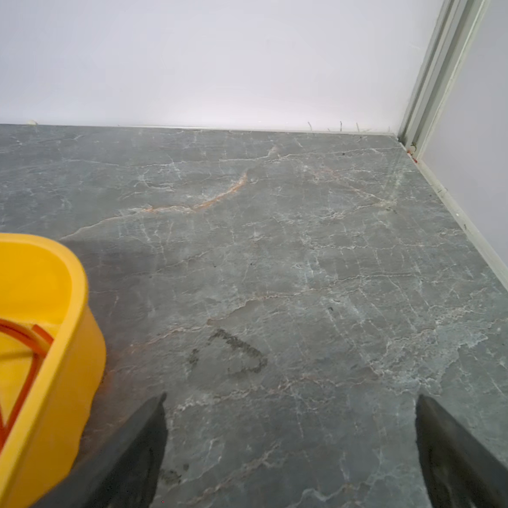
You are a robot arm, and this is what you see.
Find the gripper displacement, left-right and up-down in the camera view, that aligns it with the yellow tub near (x=13, y=277). Report lengths in mm. Answer: 154 mm left, then 1 mm up
How far in front of the end effector tip, along its axis, is the yellow tub near (x=13, y=277) in mm? Answer: 78 mm
